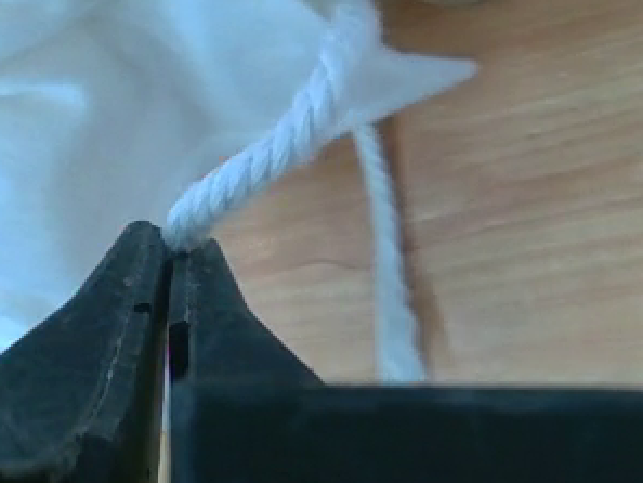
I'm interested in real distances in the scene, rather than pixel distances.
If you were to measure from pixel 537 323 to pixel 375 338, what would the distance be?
44 millimetres

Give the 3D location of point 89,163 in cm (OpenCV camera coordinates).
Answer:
(-4.4, -1.5, 17.2)

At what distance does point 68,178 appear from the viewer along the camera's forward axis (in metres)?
0.170

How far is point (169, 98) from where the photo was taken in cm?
17.9

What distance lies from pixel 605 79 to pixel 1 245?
14.7 centimetres

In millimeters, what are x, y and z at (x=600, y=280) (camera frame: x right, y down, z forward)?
(67, 9, 237)

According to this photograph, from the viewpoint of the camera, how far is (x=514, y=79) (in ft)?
0.782

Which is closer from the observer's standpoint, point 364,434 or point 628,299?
point 364,434

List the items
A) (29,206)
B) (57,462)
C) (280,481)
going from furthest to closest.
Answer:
1. (29,206)
2. (57,462)
3. (280,481)

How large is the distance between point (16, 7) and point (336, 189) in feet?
0.426

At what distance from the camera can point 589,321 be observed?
0.240 metres

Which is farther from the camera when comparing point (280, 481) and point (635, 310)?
point (635, 310)

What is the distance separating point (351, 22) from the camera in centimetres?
16.2

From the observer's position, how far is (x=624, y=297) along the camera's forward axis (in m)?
0.236

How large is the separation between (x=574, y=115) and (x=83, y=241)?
126 mm

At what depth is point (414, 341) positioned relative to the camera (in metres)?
0.259

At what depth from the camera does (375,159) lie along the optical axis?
254mm

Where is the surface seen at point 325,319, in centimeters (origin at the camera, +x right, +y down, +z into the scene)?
(0.0, 2.1, 27.0)

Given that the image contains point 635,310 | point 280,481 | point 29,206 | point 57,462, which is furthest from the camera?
point 635,310

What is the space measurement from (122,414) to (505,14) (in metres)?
0.183

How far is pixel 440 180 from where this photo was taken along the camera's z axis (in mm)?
250

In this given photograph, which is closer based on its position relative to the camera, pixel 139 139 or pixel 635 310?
pixel 139 139
